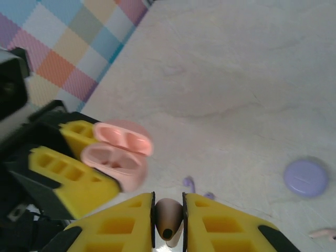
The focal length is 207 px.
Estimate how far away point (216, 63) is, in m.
0.46
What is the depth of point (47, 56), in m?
0.63
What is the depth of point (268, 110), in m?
0.35
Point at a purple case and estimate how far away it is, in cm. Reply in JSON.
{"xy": [306, 178], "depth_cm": 26.7}
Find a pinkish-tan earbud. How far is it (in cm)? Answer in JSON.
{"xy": [168, 212], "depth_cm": 8.2}
